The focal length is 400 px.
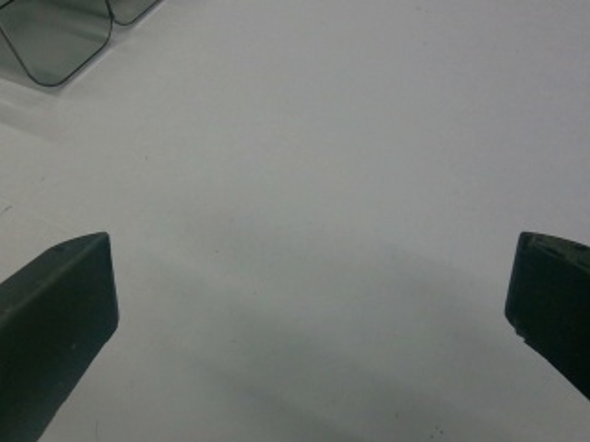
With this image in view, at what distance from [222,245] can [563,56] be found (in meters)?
0.21

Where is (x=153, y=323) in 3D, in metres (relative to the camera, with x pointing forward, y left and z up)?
(0.132, 0.047, -0.034)

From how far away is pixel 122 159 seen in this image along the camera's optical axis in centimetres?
17.2

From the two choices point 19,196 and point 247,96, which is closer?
point 19,196

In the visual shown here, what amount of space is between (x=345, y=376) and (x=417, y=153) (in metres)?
0.10

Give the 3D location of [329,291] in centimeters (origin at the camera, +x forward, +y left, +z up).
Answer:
(14.0, -1.2, -2.5)

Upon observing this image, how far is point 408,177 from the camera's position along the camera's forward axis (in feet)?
0.56

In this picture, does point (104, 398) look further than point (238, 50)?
No

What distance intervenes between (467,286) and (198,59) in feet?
0.57

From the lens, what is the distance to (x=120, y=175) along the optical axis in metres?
0.17

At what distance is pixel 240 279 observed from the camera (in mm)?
142

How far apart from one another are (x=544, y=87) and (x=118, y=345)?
0.23 m

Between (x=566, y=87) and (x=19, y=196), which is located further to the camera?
(x=566, y=87)

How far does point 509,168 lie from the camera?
17.4cm

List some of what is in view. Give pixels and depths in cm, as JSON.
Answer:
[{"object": "box", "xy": [37, 43], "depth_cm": 17.8}]

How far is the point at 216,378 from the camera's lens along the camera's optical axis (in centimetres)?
12.2

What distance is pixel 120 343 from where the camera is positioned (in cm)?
12.7

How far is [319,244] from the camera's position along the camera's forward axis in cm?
15.1
